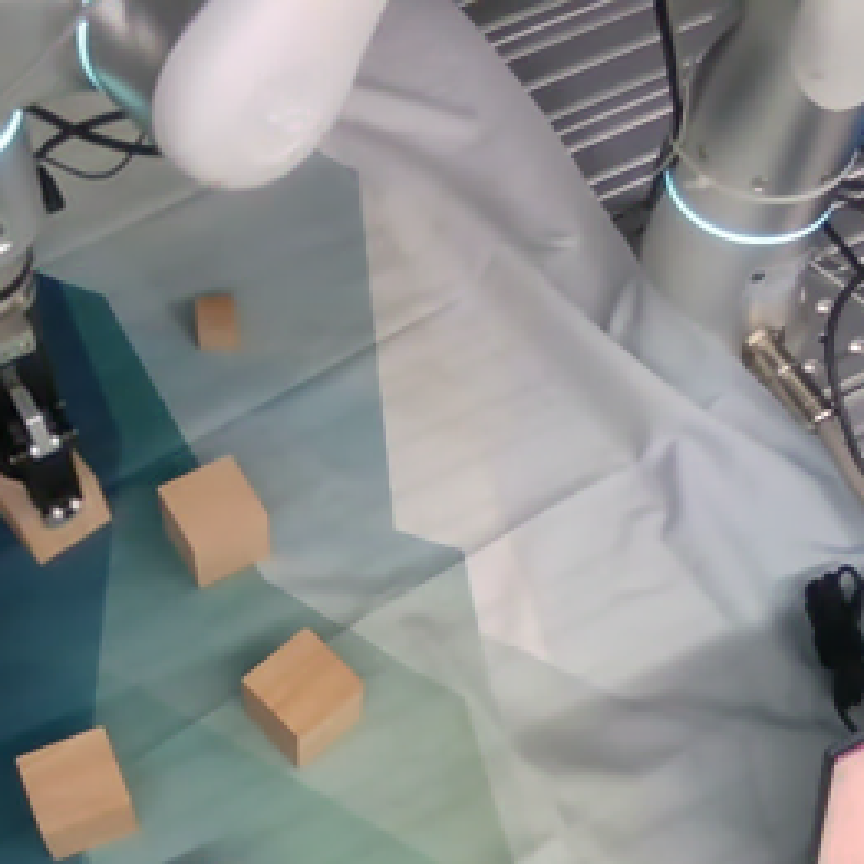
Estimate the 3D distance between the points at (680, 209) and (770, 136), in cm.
10.7
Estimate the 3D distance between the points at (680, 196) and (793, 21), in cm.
19.0
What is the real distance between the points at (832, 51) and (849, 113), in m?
0.081
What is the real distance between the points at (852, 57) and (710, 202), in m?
0.156
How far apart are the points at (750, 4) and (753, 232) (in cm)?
17.8
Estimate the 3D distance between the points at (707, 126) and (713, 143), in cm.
1.2
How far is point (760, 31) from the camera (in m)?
0.940
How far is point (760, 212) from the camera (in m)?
1.054
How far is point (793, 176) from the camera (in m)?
1.023
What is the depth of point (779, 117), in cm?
97.8
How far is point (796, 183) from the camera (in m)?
1.030
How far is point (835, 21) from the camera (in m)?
0.889
